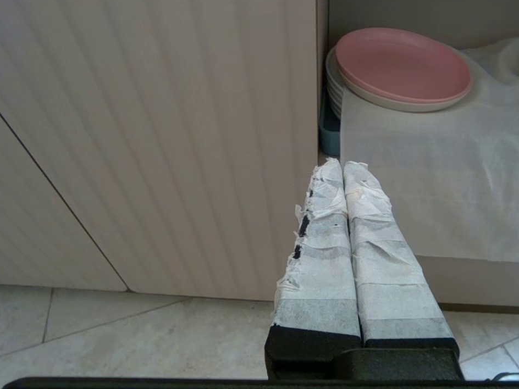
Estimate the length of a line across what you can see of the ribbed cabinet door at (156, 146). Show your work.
Actual size: about 39.0 cm
Edge pixels: (26, 146), (316, 146)
Apparent size = 316 - 26 = 290 px
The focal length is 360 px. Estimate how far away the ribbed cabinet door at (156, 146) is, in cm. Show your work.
Distance from the camera = focal length * actual size / apparent size = 360 * 39.0 / 290 = 48.4 cm
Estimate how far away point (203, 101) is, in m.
0.41
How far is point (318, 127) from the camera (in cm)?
43.9
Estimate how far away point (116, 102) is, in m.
0.42
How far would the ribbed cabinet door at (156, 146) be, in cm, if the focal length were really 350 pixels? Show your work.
Distance from the camera = focal length * actual size / apparent size = 350 * 39.0 / 290 = 47.1 cm
